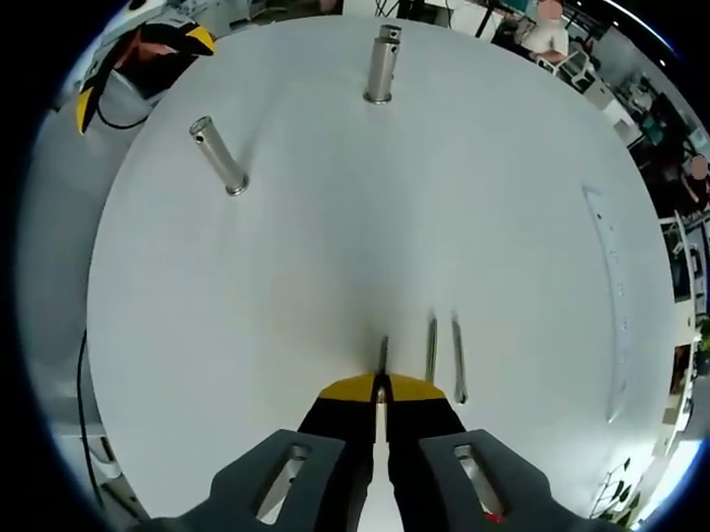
Euclidean distance the spot at (389, 351) to the spot at (193, 309) (cm) = 12.6
estimated depth of the cotter pin located at (382, 357) (cm) = 12.5
the spot at (553, 202) z distance from camera (cm) = 16.9
closest to lens, the spot at (499, 294) or the spot at (445, 123) = spot at (499, 294)
